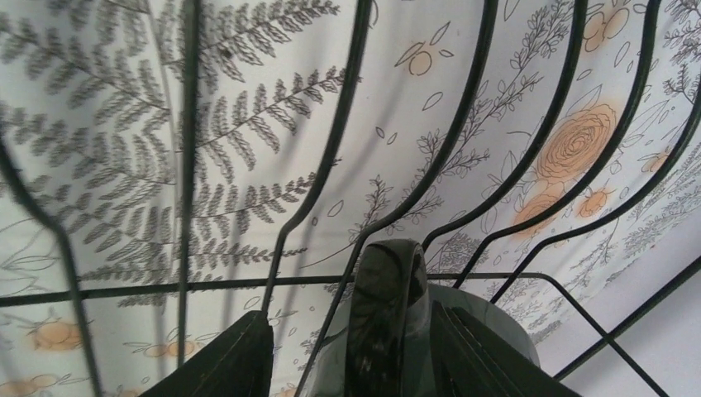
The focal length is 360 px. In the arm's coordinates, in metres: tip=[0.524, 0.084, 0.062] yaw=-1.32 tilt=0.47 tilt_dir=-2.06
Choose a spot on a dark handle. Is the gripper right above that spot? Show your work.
Dark handle: pixel (390, 287)
Spot straight below the gripper: (312, 208)
Gap right in the image ≈ 0.010 m
Gap up in the image ≈ 0.008 m (measured in the arm's xy plane; from this camera angle, the point appears below the landing spot)
Image right, in the arm's axes = (cos(yaw), sin(yaw)) = (cos(-1.32), sin(-1.32)) = (0.248, -0.969)
Image up, in the arm's axes = (-sin(yaw), cos(yaw)) = (0.969, 0.248)
Move = gap right * image right + gap up * image up = 0.010 * (0.248, -0.969) + 0.008 * (0.969, 0.248) = (0.010, -0.008) m
New position = tip + move = (0.524, 0.084) + (0.010, -0.008) = (0.534, 0.076) m
Length of the move = sqrt(0.010^2 + (-0.008)^2) = 0.013 m
Lined up (within 0.02 m)? 0.013 < 0.02, so yes
